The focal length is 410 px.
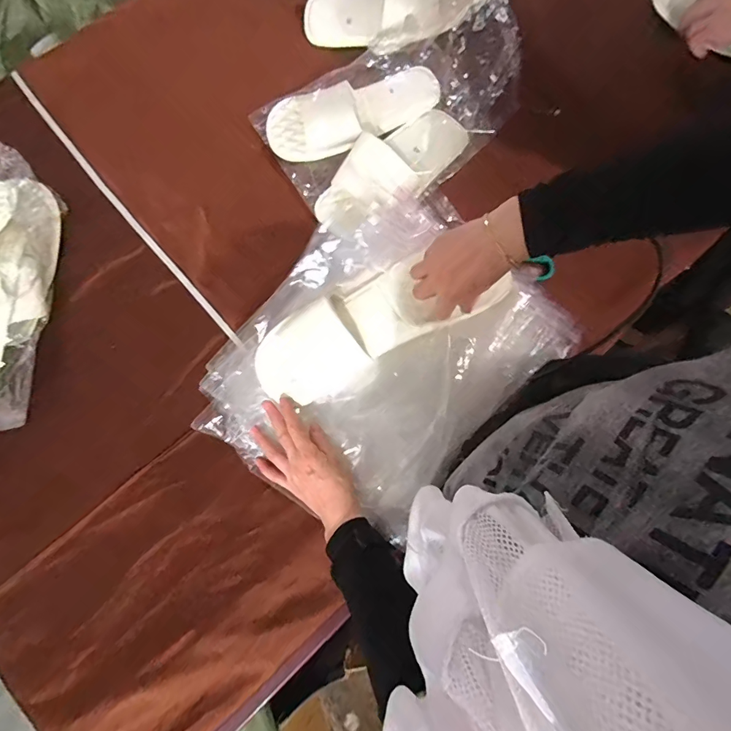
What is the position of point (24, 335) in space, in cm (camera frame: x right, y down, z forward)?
(-44.1, -3.9, 53.6)

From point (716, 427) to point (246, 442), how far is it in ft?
1.585

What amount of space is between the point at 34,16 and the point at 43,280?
2.048ft

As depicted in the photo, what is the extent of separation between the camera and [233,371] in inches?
22.11

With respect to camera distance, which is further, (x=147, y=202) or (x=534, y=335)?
(x=147, y=202)

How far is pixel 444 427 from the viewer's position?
0.533 meters

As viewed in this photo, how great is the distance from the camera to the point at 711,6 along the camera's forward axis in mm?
656

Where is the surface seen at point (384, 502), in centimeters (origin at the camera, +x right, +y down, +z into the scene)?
(2.3, 17.0, 51.5)

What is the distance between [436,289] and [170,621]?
1.690ft

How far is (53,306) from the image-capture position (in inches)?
22.51

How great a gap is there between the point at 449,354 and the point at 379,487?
0.637ft

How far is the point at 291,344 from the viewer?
0.552 m

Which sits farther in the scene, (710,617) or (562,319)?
(562,319)

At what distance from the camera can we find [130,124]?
0.663 meters

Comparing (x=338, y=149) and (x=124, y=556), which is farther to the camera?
(x=338, y=149)

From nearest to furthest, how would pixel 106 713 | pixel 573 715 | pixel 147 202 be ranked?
pixel 573 715
pixel 106 713
pixel 147 202

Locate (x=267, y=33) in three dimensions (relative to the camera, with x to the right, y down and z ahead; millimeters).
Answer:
(-170, -575, 717)

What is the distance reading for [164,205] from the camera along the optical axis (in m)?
0.638

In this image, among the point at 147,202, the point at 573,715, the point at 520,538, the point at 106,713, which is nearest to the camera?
the point at 573,715

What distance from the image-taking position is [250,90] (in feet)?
2.291

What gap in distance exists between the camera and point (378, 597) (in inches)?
16.75

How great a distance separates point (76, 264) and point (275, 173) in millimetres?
323
